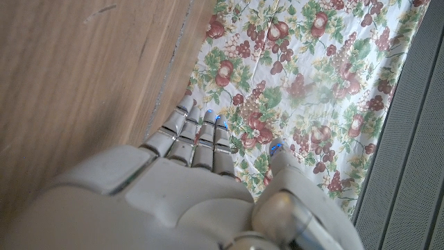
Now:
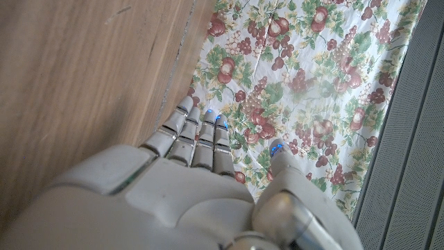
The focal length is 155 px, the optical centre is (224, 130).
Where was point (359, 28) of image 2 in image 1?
[358, 34]
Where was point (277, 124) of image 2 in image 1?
[274, 129]
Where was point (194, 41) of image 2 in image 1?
[192, 43]
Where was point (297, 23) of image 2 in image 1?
[297, 28]
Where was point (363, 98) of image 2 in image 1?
[361, 105]
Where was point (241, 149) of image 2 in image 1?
[238, 153]
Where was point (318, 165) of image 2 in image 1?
[315, 171]
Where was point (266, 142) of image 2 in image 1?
[263, 147]
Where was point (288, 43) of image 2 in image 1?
[288, 47]
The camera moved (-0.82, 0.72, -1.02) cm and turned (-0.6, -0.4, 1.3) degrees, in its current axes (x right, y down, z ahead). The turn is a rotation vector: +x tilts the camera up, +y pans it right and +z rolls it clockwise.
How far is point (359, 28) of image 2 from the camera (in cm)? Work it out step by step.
In image 1: (358, 34)
Lens distortion: small, but non-square pixels can throw off triangulation
Depth by eye ≈ 63.1 cm
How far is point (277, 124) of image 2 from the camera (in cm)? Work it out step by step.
In image 1: (274, 129)
Lens distortion: small
Without the rotation = (274, 129) rotated by (0.6, 0.4, -1.3) degrees = (275, 126)
Shift in x = 275 − 277 = -2 px, too small to triangulate
Depth by eye ≈ 63.0 cm
